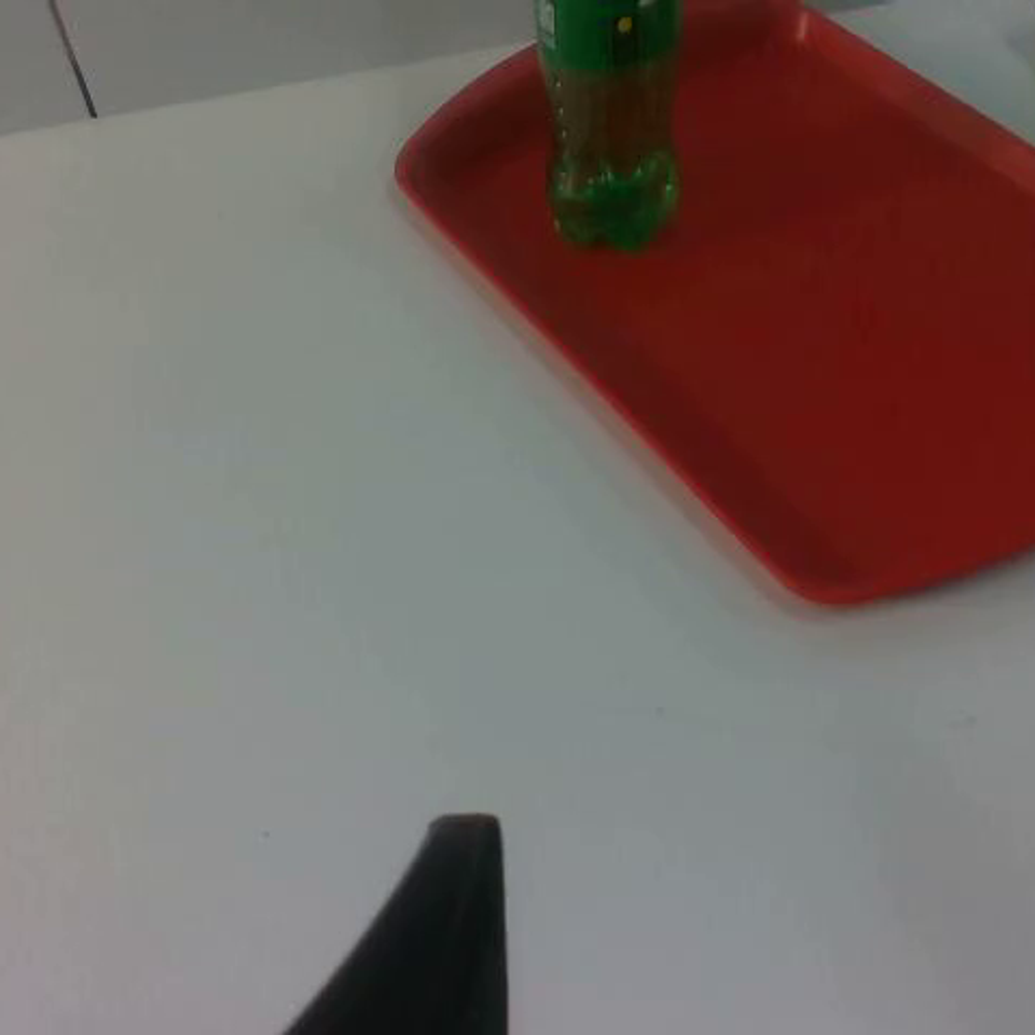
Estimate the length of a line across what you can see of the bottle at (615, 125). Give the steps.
Actual size ≈ 5.0 cm
Edges: (555, 125), (669, 125)
Size in pixels = 669 - 555 = 114 px
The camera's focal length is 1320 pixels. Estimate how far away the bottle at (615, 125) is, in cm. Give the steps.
Distance = focal length * actual size / size in pixels = 1320 * 5.0 / 114 = 57.9 cm
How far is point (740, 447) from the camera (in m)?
0.53
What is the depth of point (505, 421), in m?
0.55
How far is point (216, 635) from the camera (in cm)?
49.1
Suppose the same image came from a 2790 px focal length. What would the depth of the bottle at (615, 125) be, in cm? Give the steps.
Distance = focal length * actual size / size in pixels = 2790 * 5.0 / 114 = 122.4 cm
